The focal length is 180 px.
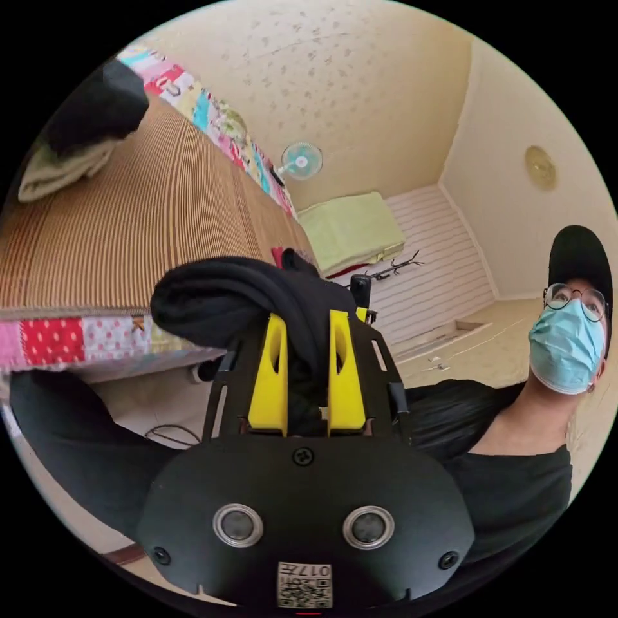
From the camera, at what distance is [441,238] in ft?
8.325

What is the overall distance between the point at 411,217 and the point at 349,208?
118.5 centimetres

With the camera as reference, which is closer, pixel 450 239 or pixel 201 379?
pixel 201 379

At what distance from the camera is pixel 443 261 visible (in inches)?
101.18

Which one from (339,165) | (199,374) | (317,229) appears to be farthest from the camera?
(317,229)

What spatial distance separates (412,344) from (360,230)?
2.061 meters

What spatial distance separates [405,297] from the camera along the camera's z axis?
9.285ft

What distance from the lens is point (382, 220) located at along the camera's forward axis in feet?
8.180

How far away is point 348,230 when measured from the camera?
8.442 ft

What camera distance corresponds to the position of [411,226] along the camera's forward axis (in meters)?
2.685

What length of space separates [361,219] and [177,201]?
272.8cm

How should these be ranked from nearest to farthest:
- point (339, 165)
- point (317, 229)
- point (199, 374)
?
point (199, 374), point (339, 165), point (317, 229)

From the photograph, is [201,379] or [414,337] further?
[414,337]

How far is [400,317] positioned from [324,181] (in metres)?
2.460

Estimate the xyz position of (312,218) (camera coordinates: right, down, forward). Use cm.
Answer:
(-0.1, -155.1, 266.7)

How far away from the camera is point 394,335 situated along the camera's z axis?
294.3 centimetres

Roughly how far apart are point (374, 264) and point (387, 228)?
0.643 m

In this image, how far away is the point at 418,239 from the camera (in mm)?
2674

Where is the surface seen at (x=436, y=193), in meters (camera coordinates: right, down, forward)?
(2.314, -2.283, 2.458)

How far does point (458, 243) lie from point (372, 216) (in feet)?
5.440

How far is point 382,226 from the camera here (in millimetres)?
2495

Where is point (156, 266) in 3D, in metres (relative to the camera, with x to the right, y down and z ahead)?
(-0.318, -0.099, 0.281)
